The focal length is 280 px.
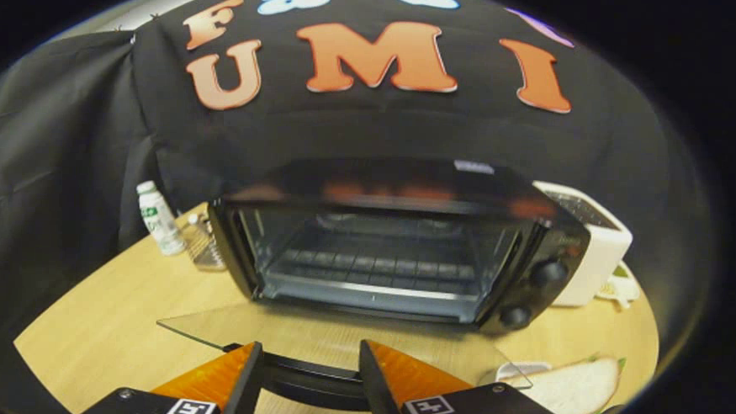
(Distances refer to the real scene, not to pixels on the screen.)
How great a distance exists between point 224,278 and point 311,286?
18.5 centimetres

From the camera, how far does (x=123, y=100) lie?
2.104 feet

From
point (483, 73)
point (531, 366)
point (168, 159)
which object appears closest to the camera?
point (531, 366)

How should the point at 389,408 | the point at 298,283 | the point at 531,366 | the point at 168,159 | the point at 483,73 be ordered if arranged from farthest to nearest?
the point at 168,159 > the point at 483,73 > the point at 298,283 > the point at 531,366 > the point at 389,408

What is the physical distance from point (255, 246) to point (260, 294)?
82 mm

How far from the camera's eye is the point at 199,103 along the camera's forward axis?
704mm

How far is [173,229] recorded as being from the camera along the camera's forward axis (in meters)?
0.46

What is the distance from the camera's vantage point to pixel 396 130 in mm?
656

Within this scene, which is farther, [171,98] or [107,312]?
[171,98]

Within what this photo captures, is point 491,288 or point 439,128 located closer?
point 491,288

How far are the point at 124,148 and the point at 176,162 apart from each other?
231 millimetres

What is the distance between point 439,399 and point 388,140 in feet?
2.17

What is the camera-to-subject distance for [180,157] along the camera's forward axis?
2.700 feet

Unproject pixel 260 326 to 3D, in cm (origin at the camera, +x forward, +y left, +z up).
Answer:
(31.2, 14.0, -18.1)

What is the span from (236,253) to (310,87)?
54.6 cm

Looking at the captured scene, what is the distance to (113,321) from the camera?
27.2 centimetres

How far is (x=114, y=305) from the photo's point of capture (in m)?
0.31

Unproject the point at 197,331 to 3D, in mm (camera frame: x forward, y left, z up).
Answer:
(286, 230, -190)

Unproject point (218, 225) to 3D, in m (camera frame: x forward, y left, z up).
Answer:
(0.256, 0.154, -0.018)

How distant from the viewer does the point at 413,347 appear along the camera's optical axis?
0.933 ft

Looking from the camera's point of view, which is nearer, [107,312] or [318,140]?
[107,312]

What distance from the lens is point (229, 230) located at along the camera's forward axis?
263mm

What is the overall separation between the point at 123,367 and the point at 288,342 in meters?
0.25
